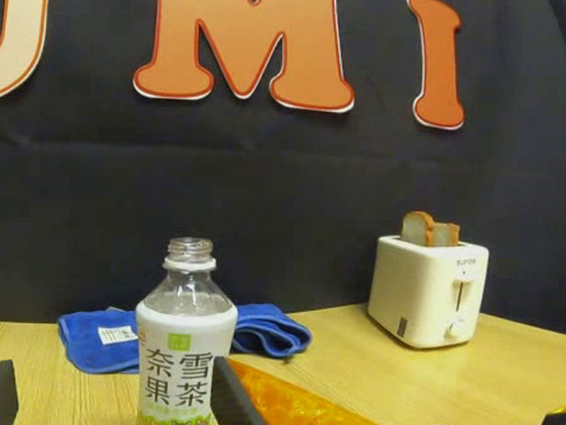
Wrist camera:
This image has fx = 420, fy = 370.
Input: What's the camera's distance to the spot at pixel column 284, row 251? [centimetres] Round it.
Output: Maybe 67 centimetres.
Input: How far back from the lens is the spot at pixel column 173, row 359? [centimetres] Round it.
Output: About 19 centimetres.
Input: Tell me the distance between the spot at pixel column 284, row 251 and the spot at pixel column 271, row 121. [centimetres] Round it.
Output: Around 23 centimetres, point to point.
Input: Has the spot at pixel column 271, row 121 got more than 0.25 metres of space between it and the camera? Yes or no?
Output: Yes.
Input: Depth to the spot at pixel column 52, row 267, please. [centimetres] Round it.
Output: Roughly 51 centimetres from the viewpoint.
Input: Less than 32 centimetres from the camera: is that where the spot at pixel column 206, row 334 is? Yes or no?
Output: Yes.
